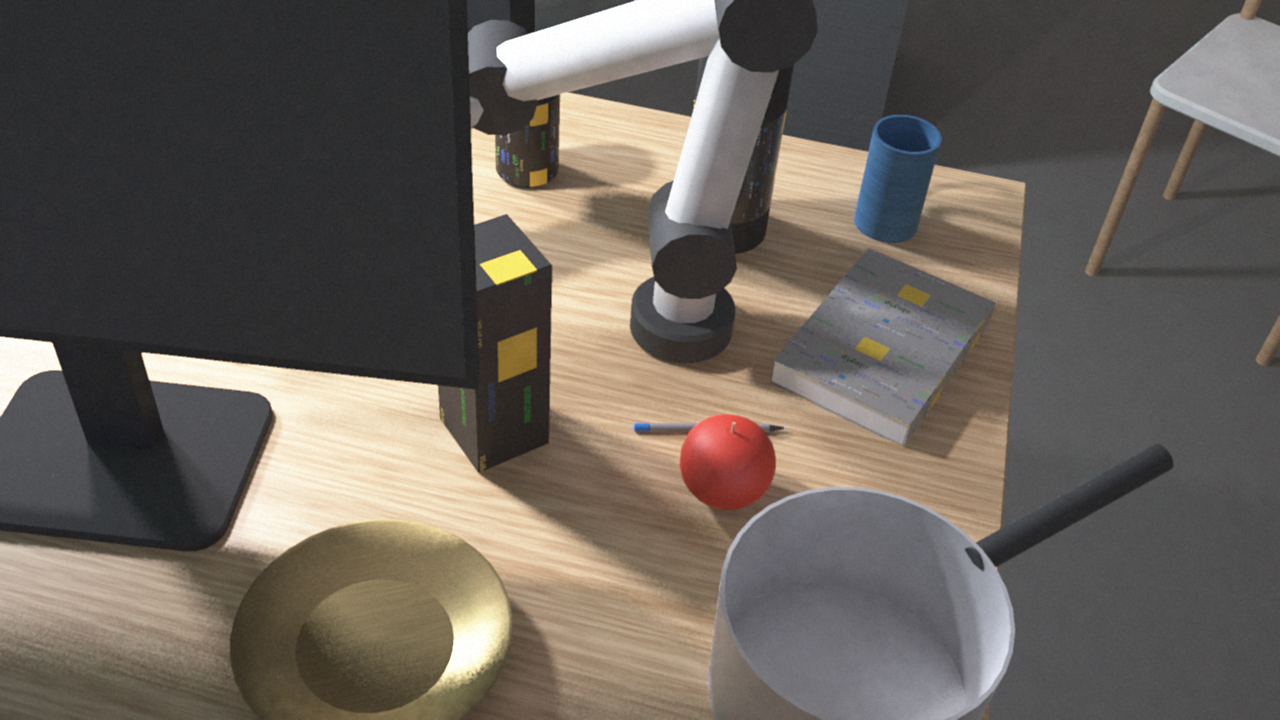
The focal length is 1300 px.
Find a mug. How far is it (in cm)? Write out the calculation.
Pixel: (896, 178)
Edges: (880, 241), (912, 116)
Span in pixels = √((912 − 880)² + (241 − 116)²) = 129 px
Actual span ≈ 13.0 cm
Depth = focal length × actual span ÷ span in pixels = 1300 × 13.0 ÷ 129 = 131.0 cm
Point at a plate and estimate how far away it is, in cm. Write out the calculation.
Pixel: (372, 627)
Edges: (234, 619), (512, 619)
Span in pixels = 512 − 234 = 278 px
Actual span ≈ 20.2 cm
Depth = focal length × actual span ÷ span in pixels = 1300 × 20.2 ÷ 278 = 94.5 cm
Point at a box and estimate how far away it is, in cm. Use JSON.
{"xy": [506, 351], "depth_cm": 101.2}
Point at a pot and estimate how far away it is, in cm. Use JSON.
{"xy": [878, 603], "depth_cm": 101.7}
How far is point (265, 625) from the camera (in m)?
0.956
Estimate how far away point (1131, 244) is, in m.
2.846
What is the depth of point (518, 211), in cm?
134.6
